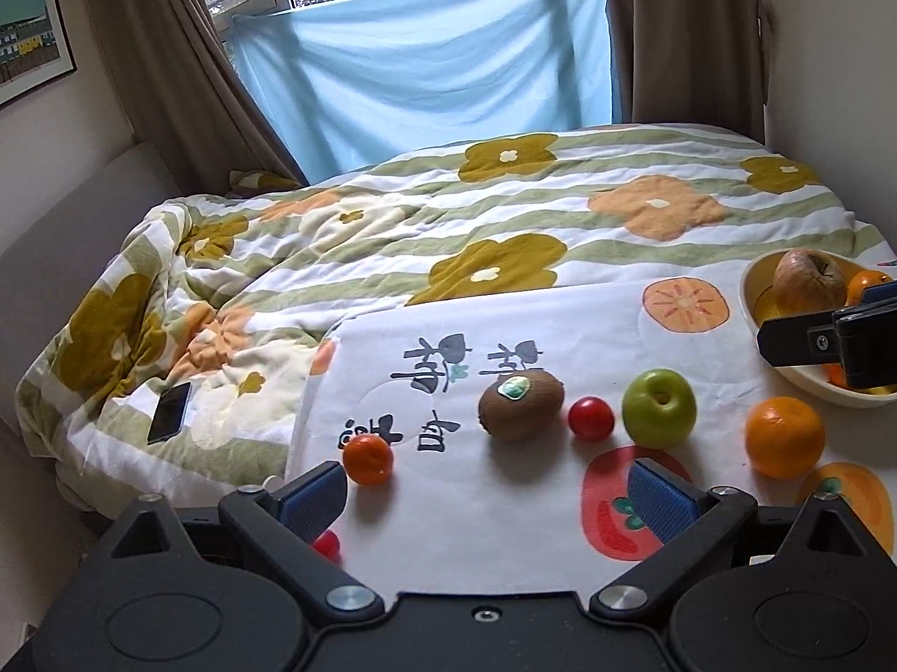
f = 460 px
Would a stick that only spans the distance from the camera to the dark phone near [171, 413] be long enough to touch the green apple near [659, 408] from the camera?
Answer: Yes
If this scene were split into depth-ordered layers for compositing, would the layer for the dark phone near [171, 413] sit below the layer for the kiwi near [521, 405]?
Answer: Yes
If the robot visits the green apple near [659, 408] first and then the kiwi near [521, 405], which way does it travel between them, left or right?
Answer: Left
